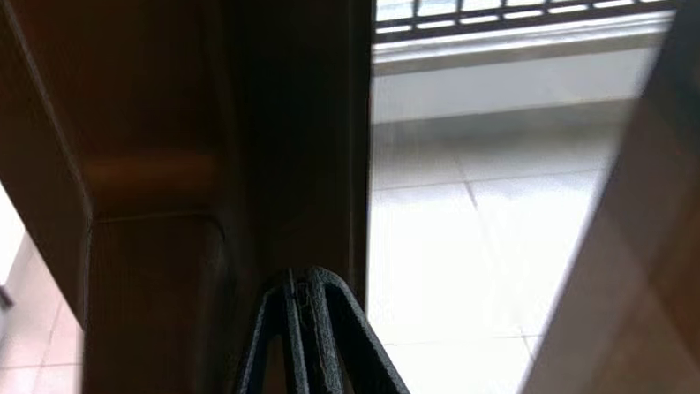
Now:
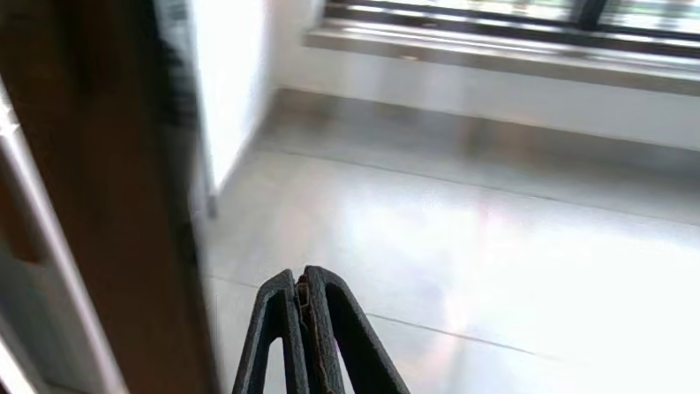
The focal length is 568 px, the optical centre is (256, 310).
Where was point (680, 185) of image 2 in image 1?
[403, 163]
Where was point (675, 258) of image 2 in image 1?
[413, 228]
